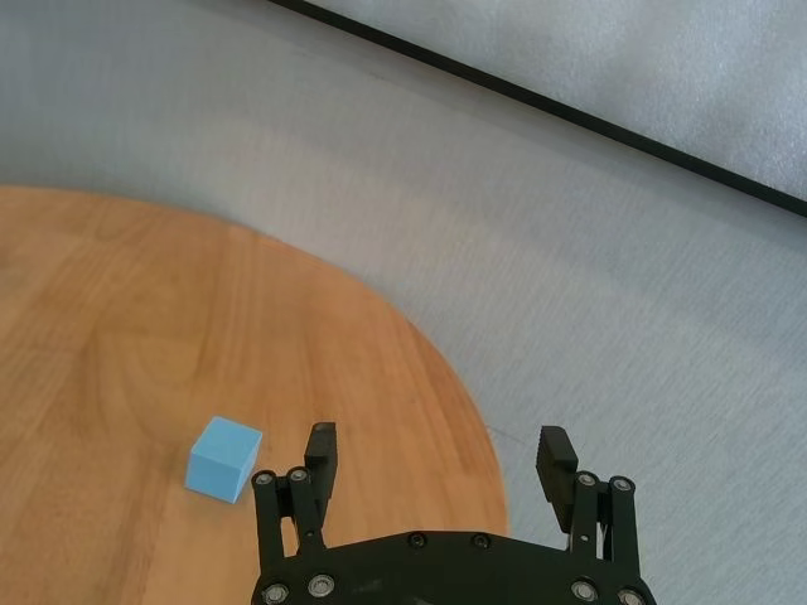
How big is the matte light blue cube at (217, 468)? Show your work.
Real span ≈ 4.1 cm
Opposite edges: (209, 494), (234, 423)
Span in the image = sqrt((234 - 209)^2 + (494 - 423)^2) = 75 px
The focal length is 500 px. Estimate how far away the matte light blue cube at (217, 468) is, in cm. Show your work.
Depth = focal length * real span / span in the image = 500 * 4.1 / 75 = 27.3 cm
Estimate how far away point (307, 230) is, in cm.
57.9
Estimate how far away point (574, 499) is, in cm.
13.5
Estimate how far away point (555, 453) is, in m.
0.152
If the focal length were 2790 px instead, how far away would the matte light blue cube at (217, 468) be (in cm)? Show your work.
Depth = focal length * real span / span in the image = 2790 * 4.1 / 75 = 152.5 cm
